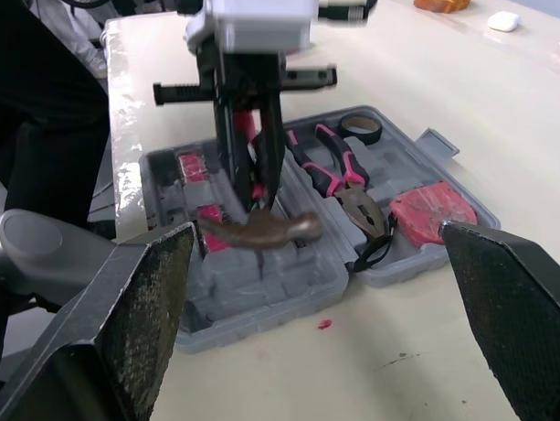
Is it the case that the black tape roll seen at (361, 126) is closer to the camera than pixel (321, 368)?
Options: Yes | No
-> No
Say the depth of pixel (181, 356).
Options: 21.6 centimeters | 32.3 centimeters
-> 21.6 centimeters
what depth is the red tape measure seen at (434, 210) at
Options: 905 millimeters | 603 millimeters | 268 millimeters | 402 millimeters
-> 268 millimeters
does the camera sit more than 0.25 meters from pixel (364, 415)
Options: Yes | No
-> No
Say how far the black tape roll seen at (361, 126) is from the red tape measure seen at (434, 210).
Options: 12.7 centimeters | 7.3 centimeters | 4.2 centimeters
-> 12.7 centimeters
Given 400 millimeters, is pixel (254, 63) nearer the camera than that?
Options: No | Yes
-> Yes
